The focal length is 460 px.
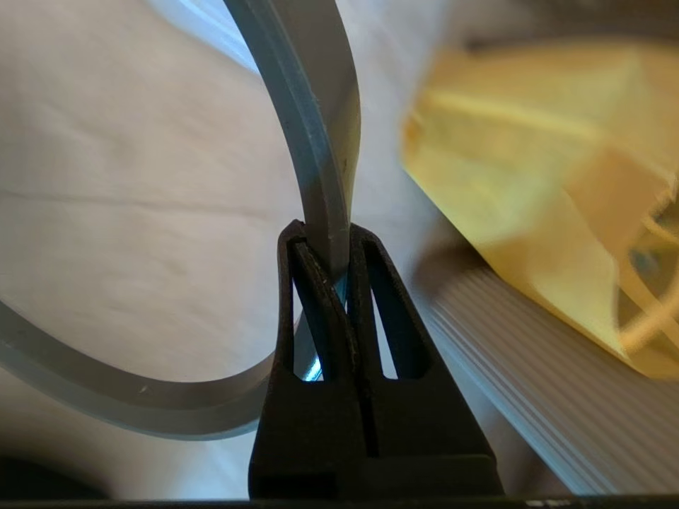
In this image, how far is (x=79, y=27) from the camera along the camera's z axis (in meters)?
0.456

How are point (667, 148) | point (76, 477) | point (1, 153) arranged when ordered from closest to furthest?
1. point (667, 148)
2. point (1, 153)
3. point (76, 477)

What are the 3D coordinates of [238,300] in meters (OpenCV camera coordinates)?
(-0.138, 0.063, 0.610)

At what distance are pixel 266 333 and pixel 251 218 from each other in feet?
0.551

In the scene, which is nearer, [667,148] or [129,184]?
[667,148]

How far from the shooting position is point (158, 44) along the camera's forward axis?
0.482 meters

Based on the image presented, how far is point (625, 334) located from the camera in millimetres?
360

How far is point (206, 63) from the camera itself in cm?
50.2

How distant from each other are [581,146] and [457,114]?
5.86 inches

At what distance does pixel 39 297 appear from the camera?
1.753 ft

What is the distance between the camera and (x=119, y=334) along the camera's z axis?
0.579 metres

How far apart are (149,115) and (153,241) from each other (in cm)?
15.1

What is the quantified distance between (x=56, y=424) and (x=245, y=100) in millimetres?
512

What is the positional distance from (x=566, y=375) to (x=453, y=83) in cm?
32.0

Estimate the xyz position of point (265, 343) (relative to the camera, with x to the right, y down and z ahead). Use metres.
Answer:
(-0.107, 0.127, 0.643)

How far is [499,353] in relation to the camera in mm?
485

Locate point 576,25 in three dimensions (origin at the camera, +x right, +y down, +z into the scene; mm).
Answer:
(283, -274, 566)

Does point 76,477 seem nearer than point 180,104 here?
No

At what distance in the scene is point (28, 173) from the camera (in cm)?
48.6

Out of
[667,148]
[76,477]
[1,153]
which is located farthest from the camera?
[76,477]

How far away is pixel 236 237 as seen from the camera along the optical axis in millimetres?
577

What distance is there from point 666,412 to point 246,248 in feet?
1.479

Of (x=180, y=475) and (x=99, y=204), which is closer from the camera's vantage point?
(x=99, y=204)
